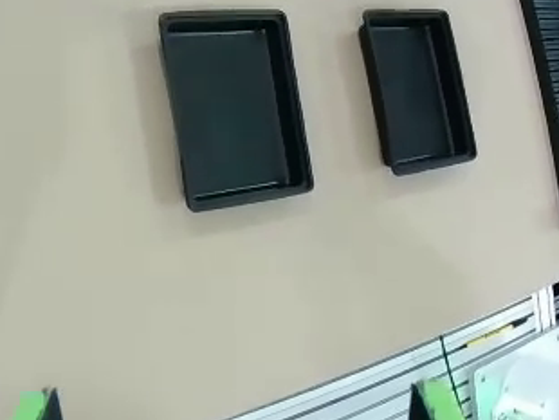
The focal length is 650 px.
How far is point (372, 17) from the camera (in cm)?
70.4
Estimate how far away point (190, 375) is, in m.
0.614
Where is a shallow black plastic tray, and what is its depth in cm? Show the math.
Location: (229, 73)
Edges: (219, 11), (251, 202)
Size in the image = √((251 - 219)² + (202 - 11)²) = 194 px
Real size ≈ 18.9 cm
Distance = focal length × real size / size in the image = 650 × 18.9 / 194 = 63.3 cm
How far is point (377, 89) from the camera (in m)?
0.709
